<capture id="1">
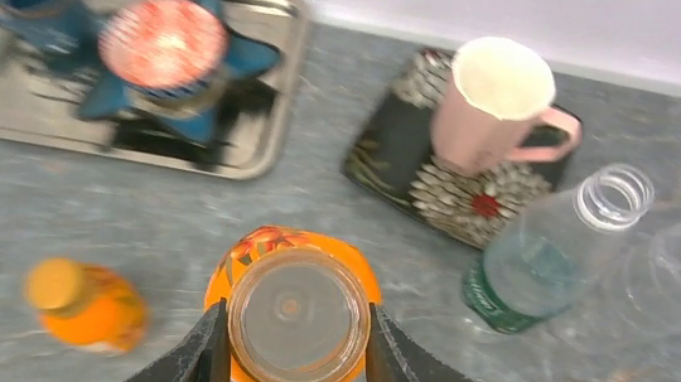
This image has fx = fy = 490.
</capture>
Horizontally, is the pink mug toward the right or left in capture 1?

Right

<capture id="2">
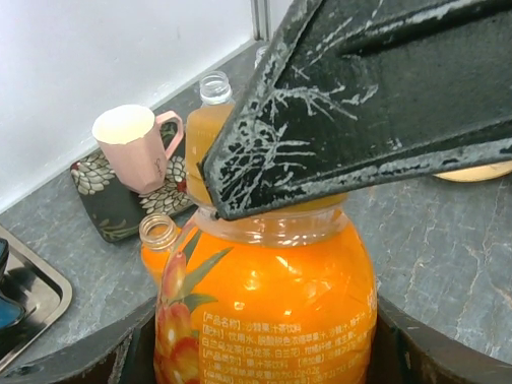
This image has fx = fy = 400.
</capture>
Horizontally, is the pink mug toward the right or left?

Left

